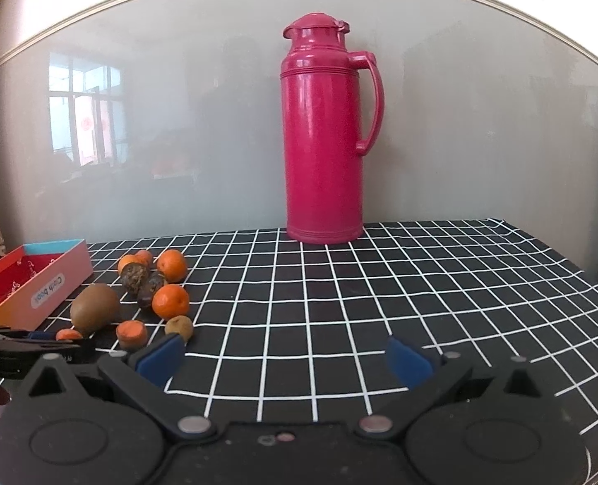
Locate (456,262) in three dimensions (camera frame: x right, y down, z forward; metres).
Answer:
(0.233, 0.026, 0.415)

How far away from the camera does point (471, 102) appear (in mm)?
538

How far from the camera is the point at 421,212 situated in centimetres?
61.4

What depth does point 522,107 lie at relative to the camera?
537 mm

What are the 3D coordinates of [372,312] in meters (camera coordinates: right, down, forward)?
(0.077, 0.073, 0.310)

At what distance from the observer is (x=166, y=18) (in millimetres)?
454

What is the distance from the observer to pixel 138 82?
496 mm

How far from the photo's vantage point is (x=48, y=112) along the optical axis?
1.598ft

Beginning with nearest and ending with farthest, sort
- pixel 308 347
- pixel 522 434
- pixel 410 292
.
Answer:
pixel 522 434
pixel 308 347
pixel 410 292

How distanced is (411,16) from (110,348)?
744 millimetres

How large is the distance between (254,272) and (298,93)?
0.279 meters

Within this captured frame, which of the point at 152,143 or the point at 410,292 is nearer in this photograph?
the point at 410,292

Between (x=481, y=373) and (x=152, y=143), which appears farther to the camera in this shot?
(x=152, y=143)

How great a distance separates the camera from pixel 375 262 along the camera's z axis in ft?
1.401

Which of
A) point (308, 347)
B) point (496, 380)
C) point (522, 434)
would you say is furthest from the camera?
point (308, 347)

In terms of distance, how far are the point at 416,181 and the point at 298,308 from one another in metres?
0.411

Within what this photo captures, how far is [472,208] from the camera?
614mm

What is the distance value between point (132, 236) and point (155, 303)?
38.4 centimetres

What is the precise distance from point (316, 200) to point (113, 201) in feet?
1.423

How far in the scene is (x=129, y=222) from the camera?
58.9cm

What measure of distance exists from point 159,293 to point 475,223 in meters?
0.599

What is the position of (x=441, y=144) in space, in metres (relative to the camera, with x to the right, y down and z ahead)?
(0.294, -0.206, 0.568)

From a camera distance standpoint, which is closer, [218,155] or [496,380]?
[496,380]
